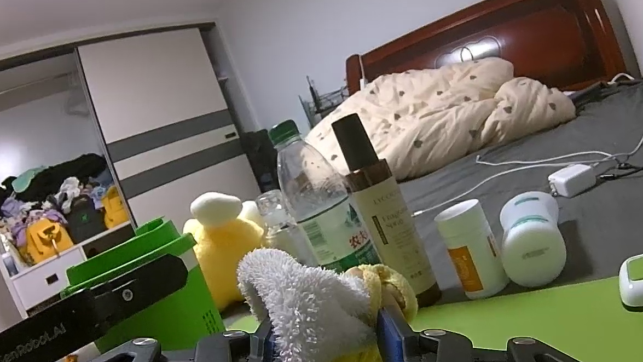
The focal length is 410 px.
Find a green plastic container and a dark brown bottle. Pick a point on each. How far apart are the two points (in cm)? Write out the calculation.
Green plastic container: at (185, 316), depth ≈ 19.7 cm
Dark brown bottle: at (376, 195), depth ≈ 37.2 cm
Difference in the image plane ≈ 13.5 cm
Depth difference = 37.2 − 19.7 = 17.5 cm
Distance = √(difference in the image plane² + depth difference²) = √(13.5² + 17.5²) = 22.1 cm
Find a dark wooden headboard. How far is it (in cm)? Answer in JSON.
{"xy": [552, 27], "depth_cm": 153.3}
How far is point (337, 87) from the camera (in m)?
2.480
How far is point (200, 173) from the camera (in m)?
2.594
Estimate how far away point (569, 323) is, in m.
0.240
